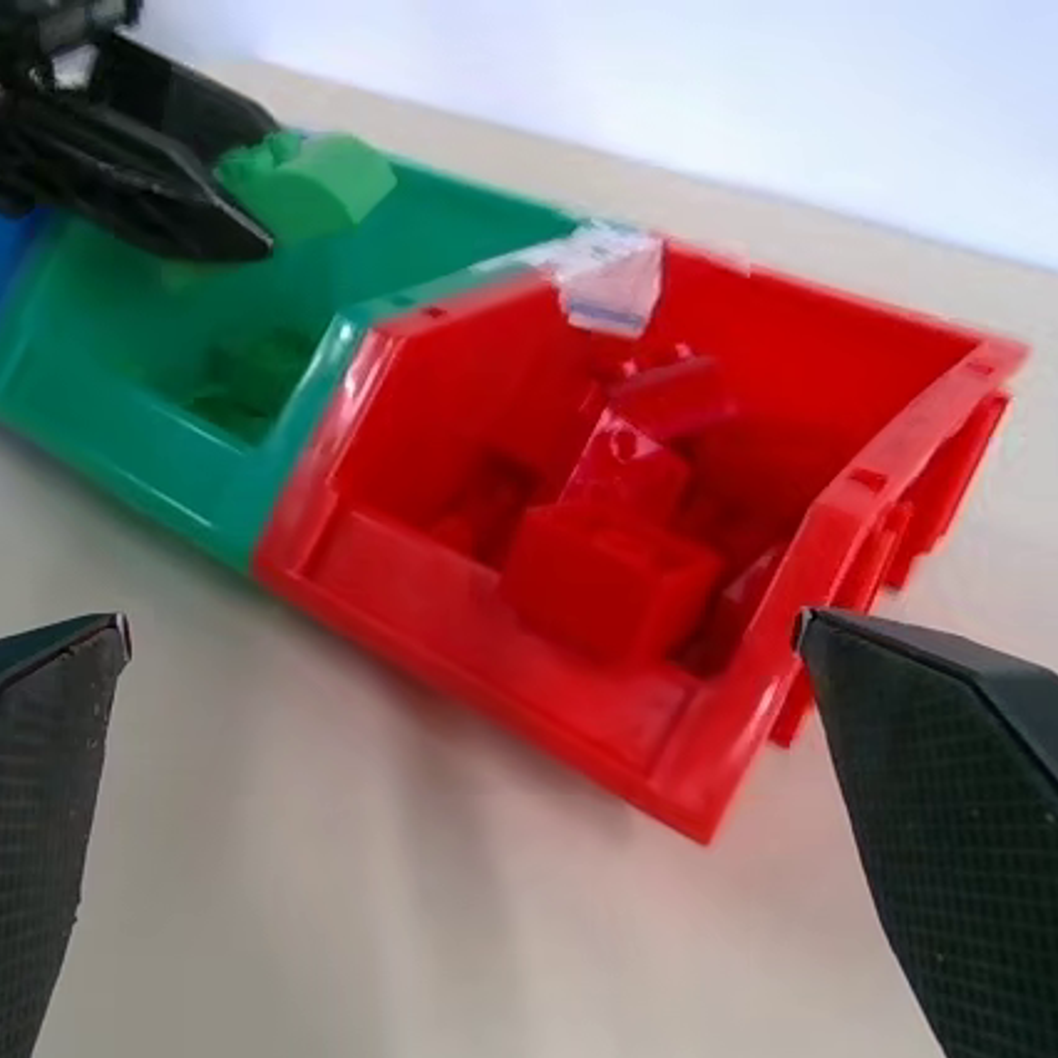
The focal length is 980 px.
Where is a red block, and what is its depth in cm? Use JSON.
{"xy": [584, 527], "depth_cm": 19.1}
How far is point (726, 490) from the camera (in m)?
0.282
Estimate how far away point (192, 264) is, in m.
0.260
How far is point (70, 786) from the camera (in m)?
0.086
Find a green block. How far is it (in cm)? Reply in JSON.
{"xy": [197, 428], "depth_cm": 24.7}
